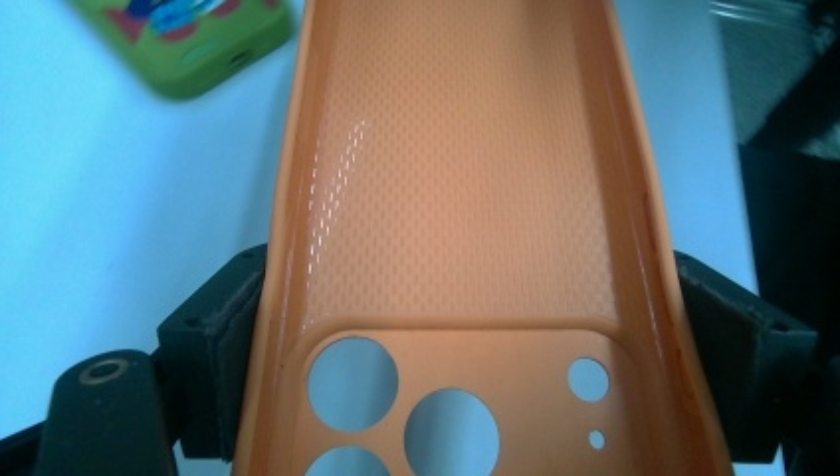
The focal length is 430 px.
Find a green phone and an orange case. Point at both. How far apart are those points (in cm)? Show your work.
Green phone: pixel (187, 42), depth ≈ 19.0 cm
Orange case: pixel (470, 244), depth ≈ 9.4 cm
Difference in the image plane ≈ 14.5 cm
Depth difference = 19.0 - 9.4 = 9.6 cm
Distance = sqrt(difference in the image plane^2 + depth difference^2) = sqrt(14.5^2 + 9.6^2) = 17.4 cm
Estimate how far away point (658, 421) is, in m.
0.077
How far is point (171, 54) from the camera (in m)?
0.187
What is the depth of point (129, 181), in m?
0.175
